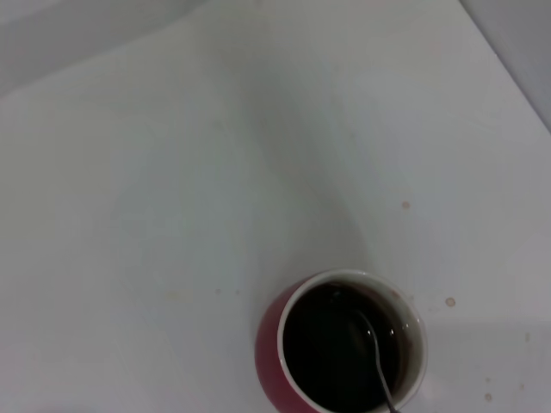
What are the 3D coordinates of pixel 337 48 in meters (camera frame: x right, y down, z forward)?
(0.047, -0.134, 0.440)

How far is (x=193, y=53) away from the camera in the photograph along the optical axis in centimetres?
42.0

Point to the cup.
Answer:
(275,346)

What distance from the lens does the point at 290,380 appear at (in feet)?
0.866

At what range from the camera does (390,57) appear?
443mm

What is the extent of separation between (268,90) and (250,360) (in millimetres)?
208

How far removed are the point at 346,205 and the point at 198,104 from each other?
0.138 metres

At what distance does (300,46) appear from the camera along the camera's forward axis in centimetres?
43.6

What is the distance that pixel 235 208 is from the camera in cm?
38.0

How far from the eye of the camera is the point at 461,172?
414mm

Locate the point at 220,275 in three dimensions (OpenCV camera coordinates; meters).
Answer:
(-0.042, 0.047, 0.362)

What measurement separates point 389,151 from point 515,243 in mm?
117

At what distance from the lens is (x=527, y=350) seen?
0.371m

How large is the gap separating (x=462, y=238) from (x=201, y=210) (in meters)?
0.196

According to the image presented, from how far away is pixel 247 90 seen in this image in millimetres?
415
